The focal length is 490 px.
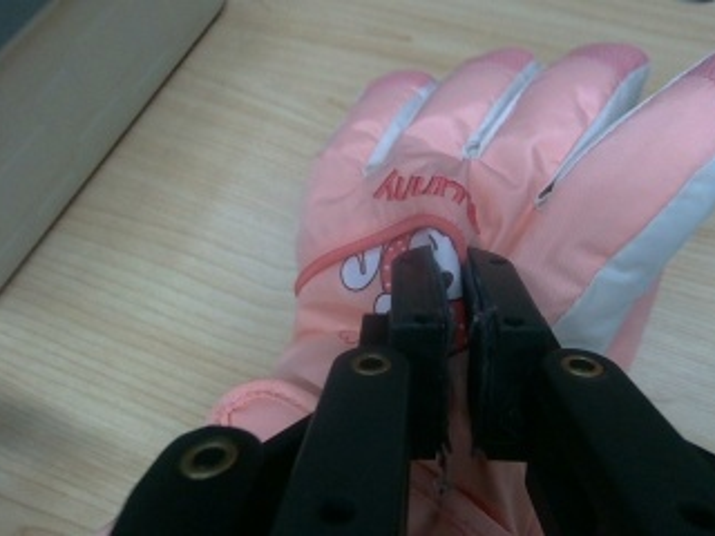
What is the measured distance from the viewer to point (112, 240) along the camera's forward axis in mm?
237

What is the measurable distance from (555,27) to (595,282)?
0.23 metres

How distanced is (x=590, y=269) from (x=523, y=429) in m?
0.04

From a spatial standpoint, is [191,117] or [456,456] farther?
[191,117]

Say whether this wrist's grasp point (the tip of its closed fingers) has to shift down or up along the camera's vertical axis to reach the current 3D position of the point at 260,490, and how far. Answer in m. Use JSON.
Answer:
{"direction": "down", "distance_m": 0.020}

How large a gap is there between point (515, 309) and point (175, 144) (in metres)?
0.23

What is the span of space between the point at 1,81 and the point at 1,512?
16.1 centimetres

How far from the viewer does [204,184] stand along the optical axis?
0.25m

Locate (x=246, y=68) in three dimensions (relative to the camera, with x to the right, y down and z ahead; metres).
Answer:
(-0.061, -0.113, 0.278)

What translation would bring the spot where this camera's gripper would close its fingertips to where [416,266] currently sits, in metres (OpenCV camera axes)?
(-0.006, -0.007, -0.009)

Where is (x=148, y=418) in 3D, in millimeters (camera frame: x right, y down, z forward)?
(-82, 59, 198)

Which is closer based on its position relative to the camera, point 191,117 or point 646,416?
point 646,416

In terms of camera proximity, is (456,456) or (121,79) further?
(121,79)

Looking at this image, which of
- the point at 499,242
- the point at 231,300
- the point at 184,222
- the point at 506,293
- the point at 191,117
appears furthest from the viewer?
the point at 191,117

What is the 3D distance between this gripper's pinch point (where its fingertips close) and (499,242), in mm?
27

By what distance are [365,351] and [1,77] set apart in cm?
19.9

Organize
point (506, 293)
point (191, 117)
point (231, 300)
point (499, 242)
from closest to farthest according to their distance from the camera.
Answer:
1. point (506, 293)
2. point (499, 242)
3. point (231, 300)
4. point (191, 117)

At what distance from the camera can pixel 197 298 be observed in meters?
0.22

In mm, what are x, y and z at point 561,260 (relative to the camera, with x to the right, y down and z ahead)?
(47, -2, 107)

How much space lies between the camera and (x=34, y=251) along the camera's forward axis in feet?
0.79

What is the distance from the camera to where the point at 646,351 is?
0.18 m

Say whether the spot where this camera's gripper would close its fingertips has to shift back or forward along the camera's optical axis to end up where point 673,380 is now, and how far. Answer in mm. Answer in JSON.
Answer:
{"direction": "forward", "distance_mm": 66}

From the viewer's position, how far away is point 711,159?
0.300ft

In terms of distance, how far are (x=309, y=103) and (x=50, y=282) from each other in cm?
15.0

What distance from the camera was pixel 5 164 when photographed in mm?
209

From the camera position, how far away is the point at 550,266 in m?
0.11

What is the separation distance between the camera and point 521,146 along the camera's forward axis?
0.417 feet
